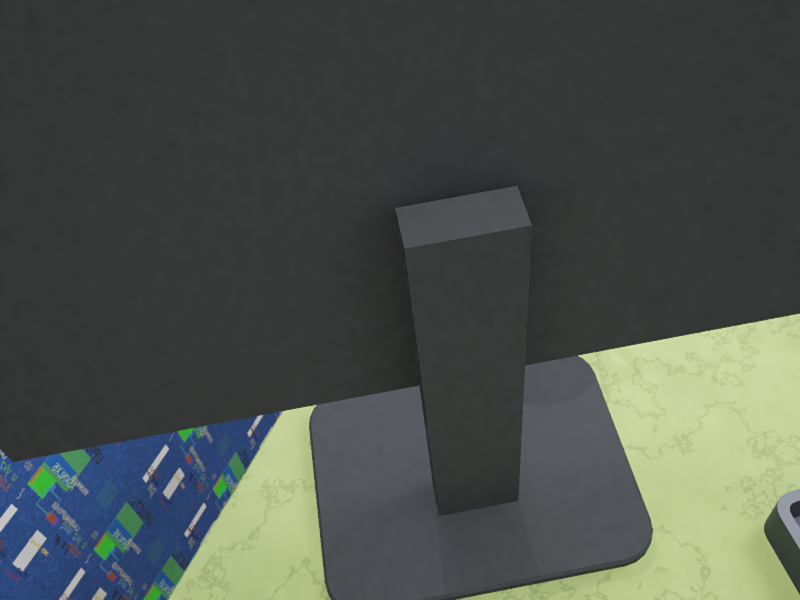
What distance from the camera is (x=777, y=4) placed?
308 millimetres

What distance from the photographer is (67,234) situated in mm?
339

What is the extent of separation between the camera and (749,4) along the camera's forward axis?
30.6 cm

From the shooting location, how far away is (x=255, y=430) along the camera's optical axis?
3.724 ft

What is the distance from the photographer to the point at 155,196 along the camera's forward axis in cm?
33.1

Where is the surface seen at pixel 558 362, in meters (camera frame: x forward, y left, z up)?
(0.618, -0.121, -0.048)

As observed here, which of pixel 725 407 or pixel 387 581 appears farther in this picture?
pixel 725 407

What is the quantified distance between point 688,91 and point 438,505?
31.5 centimetres

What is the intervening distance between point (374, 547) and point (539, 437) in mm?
141

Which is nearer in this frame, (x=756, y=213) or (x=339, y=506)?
(x=756, y=213)

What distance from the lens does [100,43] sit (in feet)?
0.905

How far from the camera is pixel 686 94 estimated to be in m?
0.335

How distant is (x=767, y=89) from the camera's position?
0.340 m

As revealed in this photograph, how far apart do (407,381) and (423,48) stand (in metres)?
0.218

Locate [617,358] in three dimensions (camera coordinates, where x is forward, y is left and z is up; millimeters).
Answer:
(627, -169, -46)

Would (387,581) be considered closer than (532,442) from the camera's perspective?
Yes

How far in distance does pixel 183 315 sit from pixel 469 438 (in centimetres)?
18.3

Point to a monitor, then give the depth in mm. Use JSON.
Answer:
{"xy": [280, 259], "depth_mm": 371}
